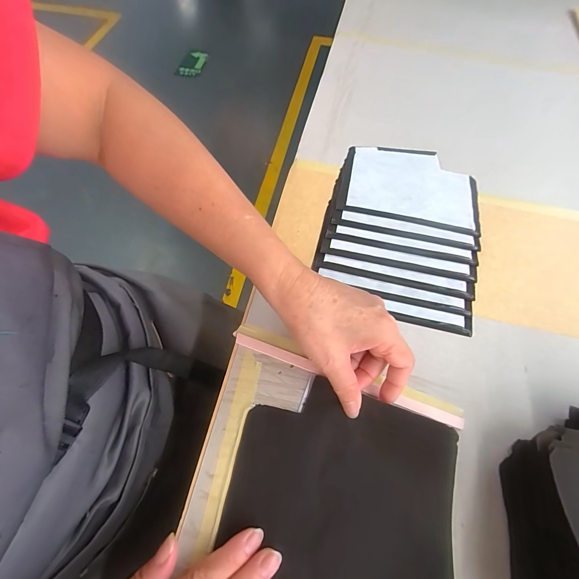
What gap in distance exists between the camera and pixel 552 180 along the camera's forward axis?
62.3 cm

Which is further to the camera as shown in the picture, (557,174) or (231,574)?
(557,174)

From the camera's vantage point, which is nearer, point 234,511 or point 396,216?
point 234,511

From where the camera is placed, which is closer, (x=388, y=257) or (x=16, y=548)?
(x=16, y=548)

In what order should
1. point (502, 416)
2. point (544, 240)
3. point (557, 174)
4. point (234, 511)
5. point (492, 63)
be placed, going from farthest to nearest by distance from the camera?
point (557, 174) > point (492, 63) > point (544, 240) > point (502, 416) > point (234, 511)

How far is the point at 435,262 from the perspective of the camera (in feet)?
1.150

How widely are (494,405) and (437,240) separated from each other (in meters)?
0.178

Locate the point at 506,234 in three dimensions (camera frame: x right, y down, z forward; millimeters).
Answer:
(256, -65, 373)

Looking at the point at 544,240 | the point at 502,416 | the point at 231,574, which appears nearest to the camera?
the point at 231,574

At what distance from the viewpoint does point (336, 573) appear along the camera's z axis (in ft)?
0.714

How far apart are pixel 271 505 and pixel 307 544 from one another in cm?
3.5

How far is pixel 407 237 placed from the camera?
0.364 meters

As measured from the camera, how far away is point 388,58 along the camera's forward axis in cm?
60.8

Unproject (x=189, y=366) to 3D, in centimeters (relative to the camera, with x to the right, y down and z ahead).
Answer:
(-11.6, 9.0, 36.5)

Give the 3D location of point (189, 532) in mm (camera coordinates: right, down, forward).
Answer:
(-75, 183, 235)

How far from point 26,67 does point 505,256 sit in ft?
1.462

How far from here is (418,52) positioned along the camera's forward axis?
0.589 metres

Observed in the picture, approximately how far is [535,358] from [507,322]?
0.134 ft

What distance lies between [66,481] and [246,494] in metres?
0.139

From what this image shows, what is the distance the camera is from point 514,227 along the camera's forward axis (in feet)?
1.244

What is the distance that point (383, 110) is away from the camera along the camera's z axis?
0.685 m

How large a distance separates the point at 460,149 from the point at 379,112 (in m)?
0.192

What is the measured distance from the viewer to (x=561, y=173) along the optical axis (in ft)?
1.998
